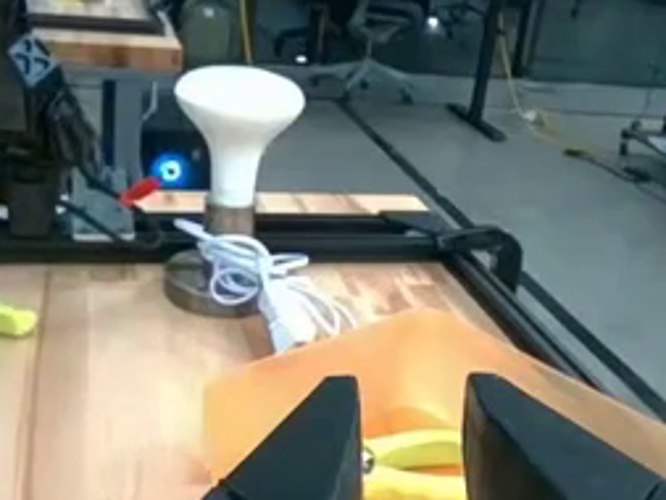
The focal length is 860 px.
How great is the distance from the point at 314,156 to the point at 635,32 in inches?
93.23

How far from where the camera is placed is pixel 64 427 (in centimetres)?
50.2

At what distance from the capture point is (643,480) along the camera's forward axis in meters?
0.077

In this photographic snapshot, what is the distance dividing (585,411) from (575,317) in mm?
2218

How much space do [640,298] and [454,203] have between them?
0.899 meters

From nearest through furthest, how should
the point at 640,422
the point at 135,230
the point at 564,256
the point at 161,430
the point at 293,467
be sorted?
the point at 293,467, the point at 640,422, the point at 161,430, the point at 135,230, the point at 564,256

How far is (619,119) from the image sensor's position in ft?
16.583

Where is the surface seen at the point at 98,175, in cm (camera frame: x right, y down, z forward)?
(-19.4, -6.2, 71.9)

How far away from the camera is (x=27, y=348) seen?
57.9 cm

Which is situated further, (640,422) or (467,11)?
(467,11)

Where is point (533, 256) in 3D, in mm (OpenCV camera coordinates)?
(711, 24, 3042)

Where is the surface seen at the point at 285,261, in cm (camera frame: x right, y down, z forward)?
(-3.7, 1.0, 68.8)

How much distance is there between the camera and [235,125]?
2.009 feet

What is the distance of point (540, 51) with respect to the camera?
16.421 feet

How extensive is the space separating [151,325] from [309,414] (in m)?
0.551

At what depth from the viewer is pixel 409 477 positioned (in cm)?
45.9

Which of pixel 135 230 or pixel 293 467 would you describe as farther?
pixel 135 230

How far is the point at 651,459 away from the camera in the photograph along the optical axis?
1.526 ft

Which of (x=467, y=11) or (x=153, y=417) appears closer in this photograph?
(x=153, y=417)

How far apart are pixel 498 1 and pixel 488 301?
163.76 inches

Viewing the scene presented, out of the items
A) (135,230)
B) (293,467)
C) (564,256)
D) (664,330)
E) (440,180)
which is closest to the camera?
(293,467)

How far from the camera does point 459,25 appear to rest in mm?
4866

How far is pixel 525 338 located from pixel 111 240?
34.2 cm
